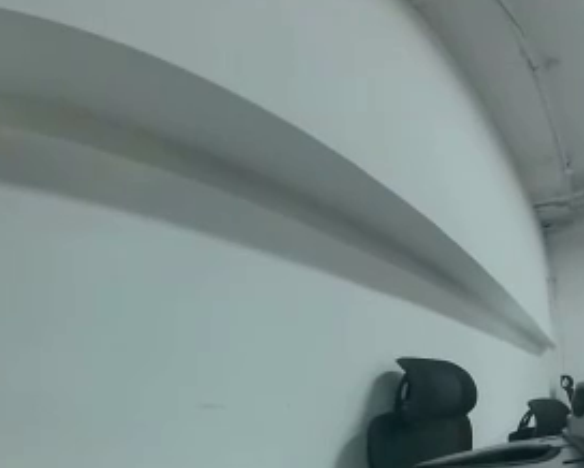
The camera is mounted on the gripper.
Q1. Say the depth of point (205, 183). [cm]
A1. 57.9 centimetres

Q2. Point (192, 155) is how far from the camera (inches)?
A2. 22.6 inches

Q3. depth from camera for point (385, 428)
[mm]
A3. 665 millimetres

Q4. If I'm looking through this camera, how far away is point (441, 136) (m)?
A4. 1.155 metres

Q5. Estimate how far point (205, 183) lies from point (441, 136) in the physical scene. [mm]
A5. 917 millimetres

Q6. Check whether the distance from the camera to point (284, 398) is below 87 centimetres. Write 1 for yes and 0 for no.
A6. 1

